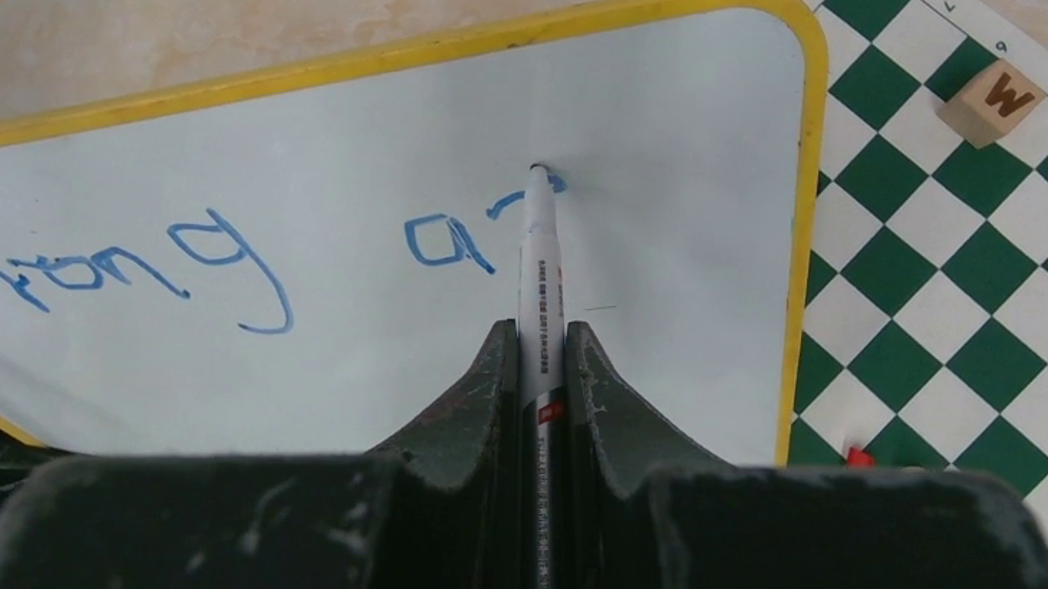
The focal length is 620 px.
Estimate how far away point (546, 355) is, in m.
0.115
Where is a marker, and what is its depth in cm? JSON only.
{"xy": [541, 319], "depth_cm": 12.9}
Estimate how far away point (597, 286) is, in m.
0.214
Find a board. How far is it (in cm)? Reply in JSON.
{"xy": [985, 365], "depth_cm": 33.2}
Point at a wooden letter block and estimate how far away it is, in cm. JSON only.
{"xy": [998, 96], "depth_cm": 31.4}
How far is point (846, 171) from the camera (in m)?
0.350
